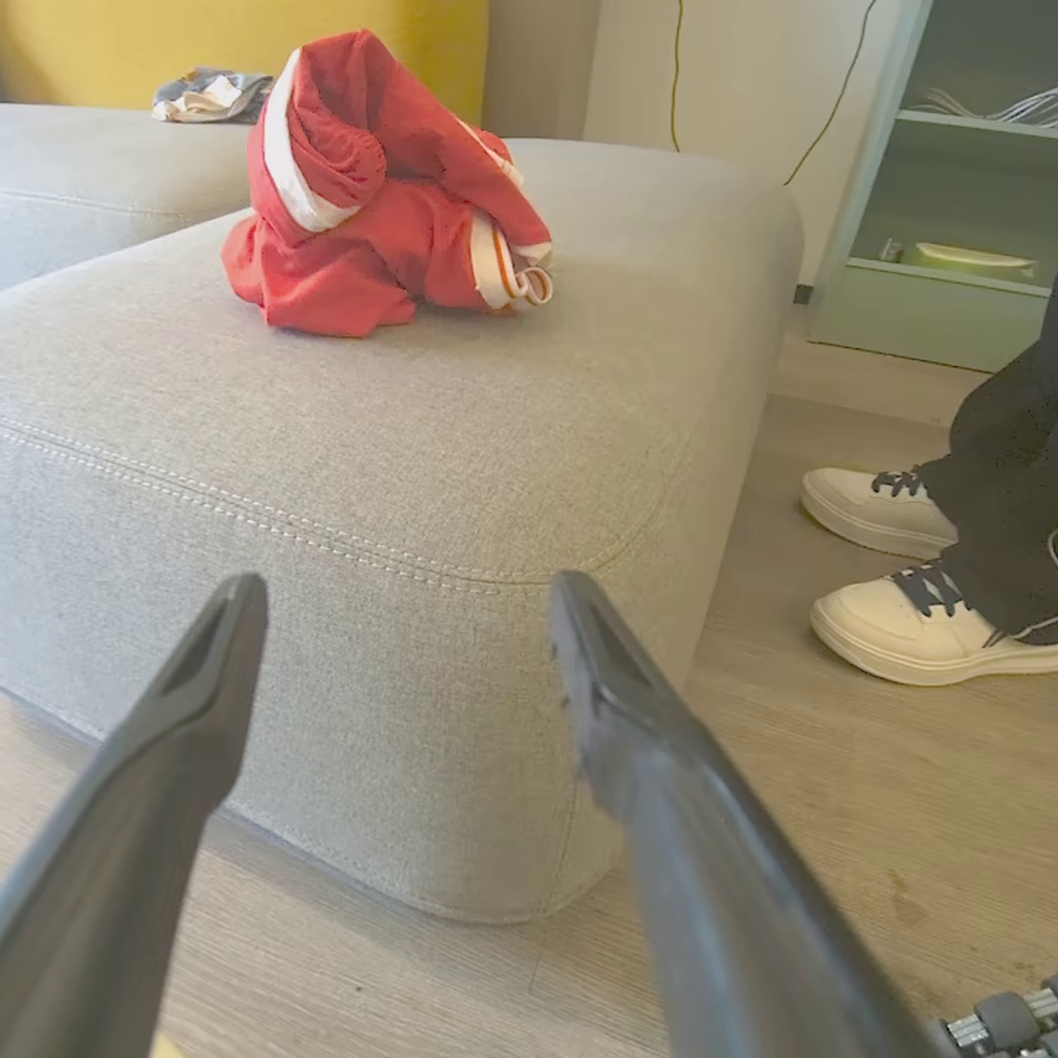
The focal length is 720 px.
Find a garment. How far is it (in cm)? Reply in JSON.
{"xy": [397, 222], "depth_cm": 40.8}
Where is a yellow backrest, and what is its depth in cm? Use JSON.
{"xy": [90, 53], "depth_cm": 128.6}
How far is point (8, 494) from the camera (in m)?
0.41
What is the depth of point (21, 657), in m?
0.49
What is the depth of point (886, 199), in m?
1.37
